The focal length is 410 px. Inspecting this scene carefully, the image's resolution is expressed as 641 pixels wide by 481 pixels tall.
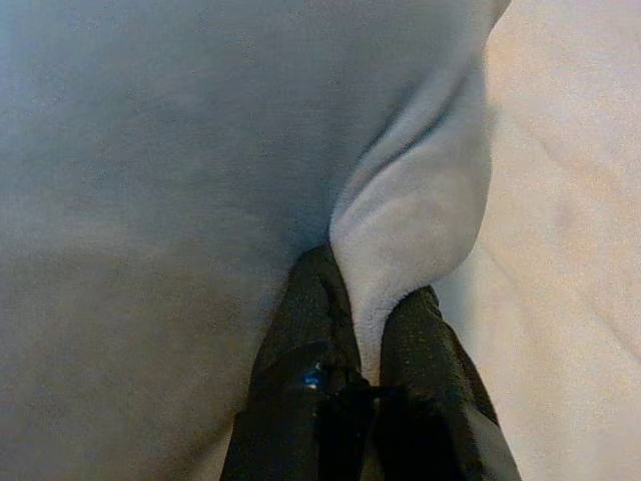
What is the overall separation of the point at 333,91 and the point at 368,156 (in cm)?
1.7

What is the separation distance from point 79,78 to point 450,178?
0.08 meters

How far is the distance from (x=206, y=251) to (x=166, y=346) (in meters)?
0.02

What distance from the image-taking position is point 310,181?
92 mm

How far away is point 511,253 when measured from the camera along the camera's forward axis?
0.838 feet

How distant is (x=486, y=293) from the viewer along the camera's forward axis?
24.3 centimetres

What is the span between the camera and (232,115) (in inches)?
3.20

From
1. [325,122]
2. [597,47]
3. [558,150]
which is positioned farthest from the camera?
[597,47]

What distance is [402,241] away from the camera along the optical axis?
79mm

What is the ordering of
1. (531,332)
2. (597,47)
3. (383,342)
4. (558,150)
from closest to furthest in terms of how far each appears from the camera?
(383,342) < (531,332) < (558,150) < (597,47)

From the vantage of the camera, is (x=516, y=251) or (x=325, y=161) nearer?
(x=325, y=161)

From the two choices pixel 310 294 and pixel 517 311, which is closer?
pixel 310 294

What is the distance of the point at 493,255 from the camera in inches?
10.16

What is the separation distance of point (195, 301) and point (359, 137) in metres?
0.05

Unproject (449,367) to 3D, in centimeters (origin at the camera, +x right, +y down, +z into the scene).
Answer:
(2.0, 2.0, 6.2)

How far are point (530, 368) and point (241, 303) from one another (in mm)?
185

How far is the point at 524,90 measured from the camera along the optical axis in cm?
35.8

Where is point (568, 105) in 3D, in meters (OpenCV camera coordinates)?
(0.203, -0.107, 0.330)

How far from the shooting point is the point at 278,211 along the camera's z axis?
9.0cm

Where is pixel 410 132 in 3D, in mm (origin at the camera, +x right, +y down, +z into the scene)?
(21, -24, 93)

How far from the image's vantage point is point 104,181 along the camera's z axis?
0.08 metres

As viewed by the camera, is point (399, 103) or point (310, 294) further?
point (399, 103)

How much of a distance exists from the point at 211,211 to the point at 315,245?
0.083ft
